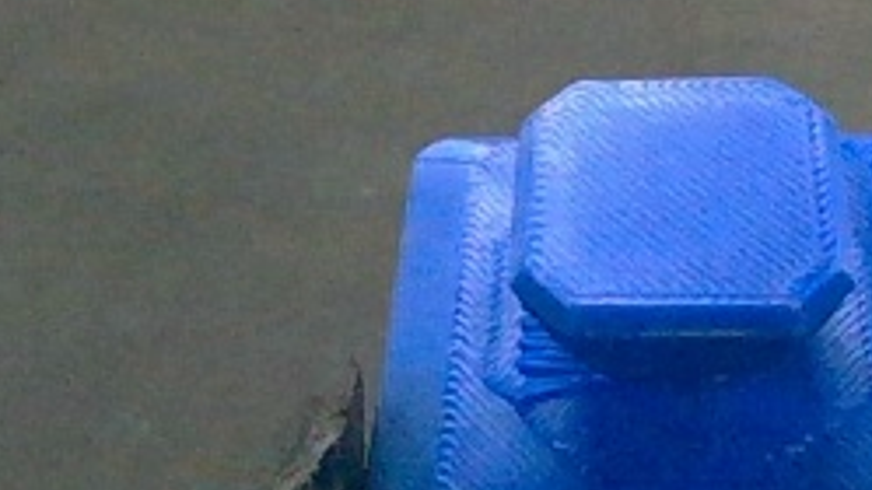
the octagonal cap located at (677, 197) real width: 20 millimetres
